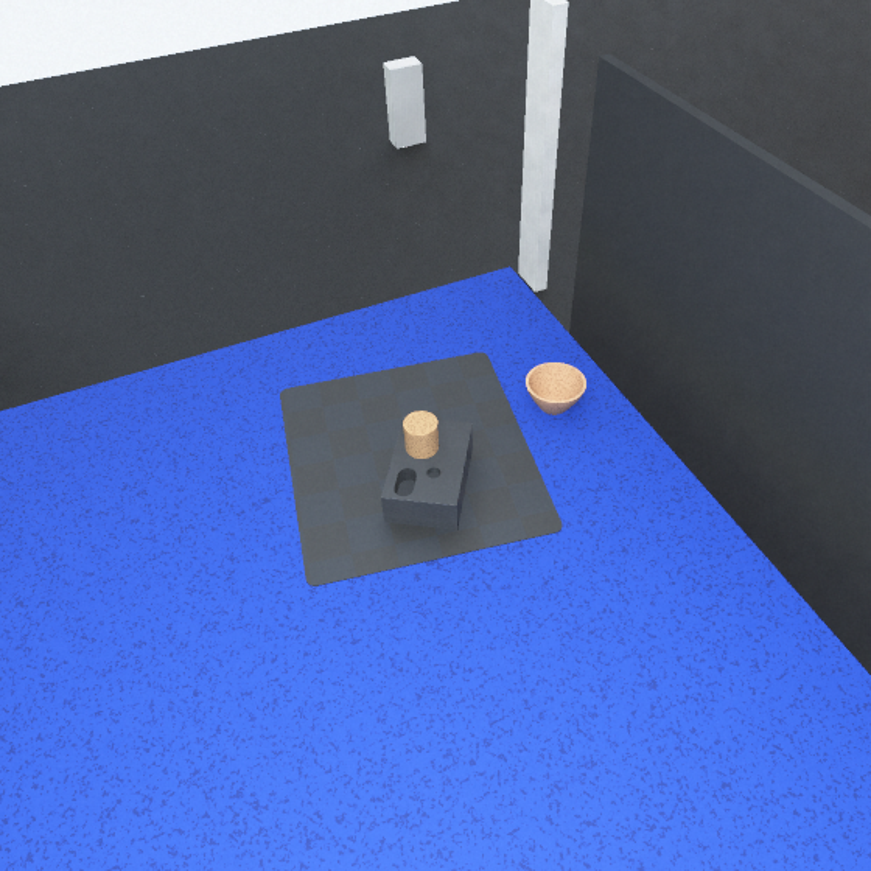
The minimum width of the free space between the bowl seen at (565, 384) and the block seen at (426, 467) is 4 inches.
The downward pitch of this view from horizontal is 46°.
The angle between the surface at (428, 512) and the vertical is 0°.
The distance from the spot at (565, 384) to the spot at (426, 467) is 12 inches.
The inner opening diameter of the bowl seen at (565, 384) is 3 inches.
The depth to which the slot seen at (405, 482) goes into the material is 1 inch.
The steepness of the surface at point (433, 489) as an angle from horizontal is 0°.
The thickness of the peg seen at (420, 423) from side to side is 2 inches.
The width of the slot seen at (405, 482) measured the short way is 1 inch.
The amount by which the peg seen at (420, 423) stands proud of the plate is 2 inches.
